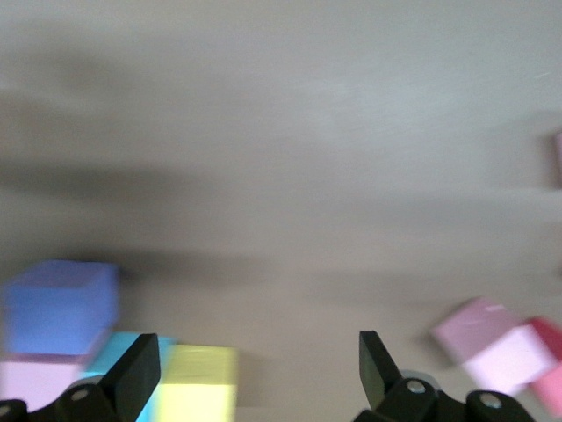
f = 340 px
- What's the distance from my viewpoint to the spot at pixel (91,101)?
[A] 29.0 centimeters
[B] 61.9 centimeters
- A
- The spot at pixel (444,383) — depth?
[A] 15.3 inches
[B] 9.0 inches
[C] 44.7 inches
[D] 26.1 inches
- A
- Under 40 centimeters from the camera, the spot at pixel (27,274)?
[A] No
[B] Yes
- B
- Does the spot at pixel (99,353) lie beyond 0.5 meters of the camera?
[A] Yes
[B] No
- B
